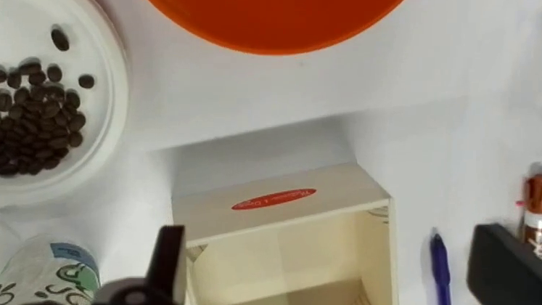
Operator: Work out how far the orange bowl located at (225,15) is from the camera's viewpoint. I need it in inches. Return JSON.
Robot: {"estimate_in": 10.5}
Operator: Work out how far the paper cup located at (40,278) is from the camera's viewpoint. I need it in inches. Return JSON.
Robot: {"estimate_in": 11.2}
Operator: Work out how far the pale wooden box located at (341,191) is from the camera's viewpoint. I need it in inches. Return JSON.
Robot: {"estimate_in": 13.0}
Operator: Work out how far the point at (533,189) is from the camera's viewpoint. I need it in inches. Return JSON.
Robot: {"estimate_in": 15.8}
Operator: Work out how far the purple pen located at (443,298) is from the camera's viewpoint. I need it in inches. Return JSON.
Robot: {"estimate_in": 16.7}
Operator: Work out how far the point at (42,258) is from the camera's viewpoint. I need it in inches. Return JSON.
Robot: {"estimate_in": 12.1}
